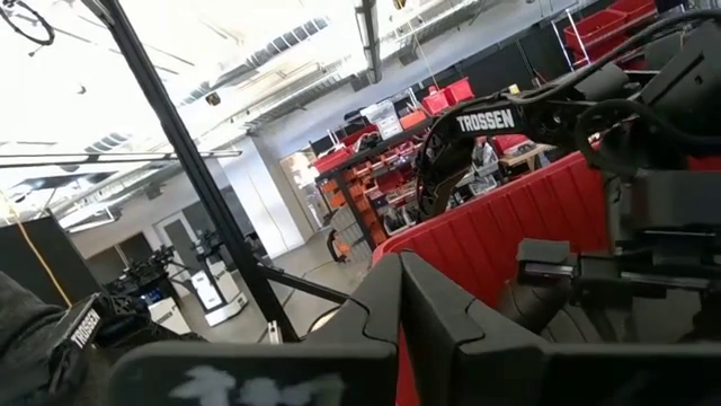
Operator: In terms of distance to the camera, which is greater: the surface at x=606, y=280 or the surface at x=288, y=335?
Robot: Given the surface at x=606, y=280 and the surface at x=288, y=335, the farther one from the lens is the surface at x=288, y=335.
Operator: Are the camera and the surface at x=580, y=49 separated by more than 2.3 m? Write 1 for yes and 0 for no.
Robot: 1
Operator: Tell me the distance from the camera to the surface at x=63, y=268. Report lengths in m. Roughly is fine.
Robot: The camera is separated from the surface at x=63, y=268 by 2.10 m.
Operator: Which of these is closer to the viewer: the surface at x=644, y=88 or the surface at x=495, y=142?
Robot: Checking the surface at x=644, y=88 against the surface at x=495, y=142, the one with less depth is the surface at x=644, y=88.
